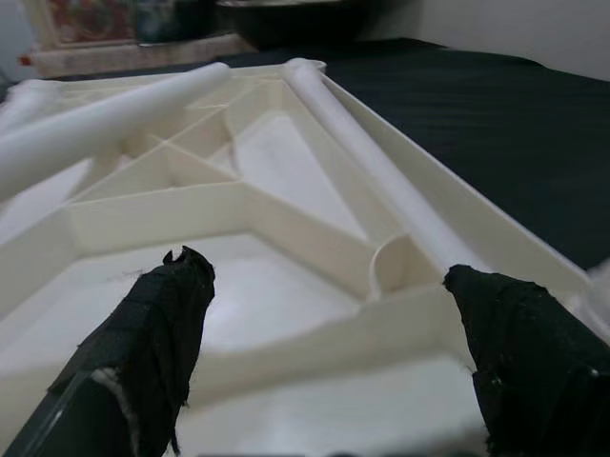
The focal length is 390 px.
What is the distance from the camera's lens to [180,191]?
0.727 feet

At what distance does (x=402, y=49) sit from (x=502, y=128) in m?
0.46

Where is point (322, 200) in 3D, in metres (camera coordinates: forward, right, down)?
(0.268, 0.009, -0.020)

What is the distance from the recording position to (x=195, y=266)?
9.5cm

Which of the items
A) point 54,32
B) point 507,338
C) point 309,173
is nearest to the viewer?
point 507,338

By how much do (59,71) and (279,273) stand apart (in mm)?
965

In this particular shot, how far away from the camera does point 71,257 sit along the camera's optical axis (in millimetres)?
211

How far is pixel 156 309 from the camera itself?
0.232 ft

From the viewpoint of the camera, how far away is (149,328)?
67 mm

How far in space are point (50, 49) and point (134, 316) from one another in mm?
1094

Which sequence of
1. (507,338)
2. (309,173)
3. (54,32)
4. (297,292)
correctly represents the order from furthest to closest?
(54,32), (309,173), (297,292), (507,338)

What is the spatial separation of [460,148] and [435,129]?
0.05 meters

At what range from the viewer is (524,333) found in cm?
7.2

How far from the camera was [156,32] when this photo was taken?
0.93 metres

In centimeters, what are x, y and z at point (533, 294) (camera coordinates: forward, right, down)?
(7.7, 4.4, 1.3)

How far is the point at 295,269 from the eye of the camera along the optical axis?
209 mm

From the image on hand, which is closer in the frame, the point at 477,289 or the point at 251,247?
the point at 477,289

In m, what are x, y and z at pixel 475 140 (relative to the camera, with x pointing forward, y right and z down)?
(0.352, 0.150, -0.081)

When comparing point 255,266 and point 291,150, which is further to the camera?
point 291,150

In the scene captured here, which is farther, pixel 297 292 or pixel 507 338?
pixel 297 292

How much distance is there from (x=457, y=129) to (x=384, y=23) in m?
0.62

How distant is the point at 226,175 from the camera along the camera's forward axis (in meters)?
0.24

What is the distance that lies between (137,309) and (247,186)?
16.6 centimetres
